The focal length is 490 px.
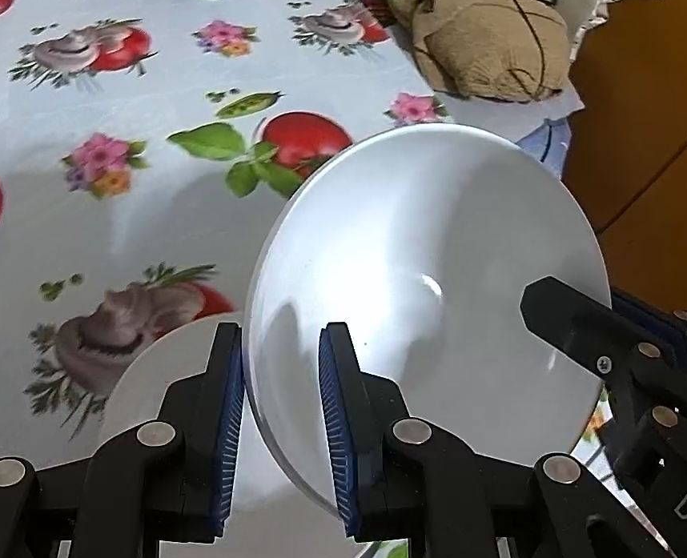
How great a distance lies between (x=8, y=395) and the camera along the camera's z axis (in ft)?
0.67

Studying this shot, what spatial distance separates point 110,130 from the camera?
29.5cm

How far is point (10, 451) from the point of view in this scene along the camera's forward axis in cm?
19.3

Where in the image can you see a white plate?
(161, 374)

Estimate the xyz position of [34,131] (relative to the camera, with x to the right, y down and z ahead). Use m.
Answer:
(-0.209, -0.096, 0.276)

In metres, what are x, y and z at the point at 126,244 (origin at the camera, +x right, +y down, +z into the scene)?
(-0.124, -0.018, 0.264)

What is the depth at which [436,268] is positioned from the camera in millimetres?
170

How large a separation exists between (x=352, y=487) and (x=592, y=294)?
0.348 feet

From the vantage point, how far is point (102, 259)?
255 mm

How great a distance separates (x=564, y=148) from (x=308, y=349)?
2.519 feet

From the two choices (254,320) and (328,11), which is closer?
(254,320)

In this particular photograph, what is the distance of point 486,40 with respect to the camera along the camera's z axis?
571mm

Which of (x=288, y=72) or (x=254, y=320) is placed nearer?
(x=254, y=320)

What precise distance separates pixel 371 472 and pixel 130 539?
0.04 m

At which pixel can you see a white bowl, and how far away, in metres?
(425, 254), 0.168 metres

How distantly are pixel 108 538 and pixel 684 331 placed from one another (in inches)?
6.09

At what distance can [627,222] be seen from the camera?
91.5 cm

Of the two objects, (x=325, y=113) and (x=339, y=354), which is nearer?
(x=339, y=354)

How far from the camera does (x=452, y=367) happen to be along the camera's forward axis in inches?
6.73
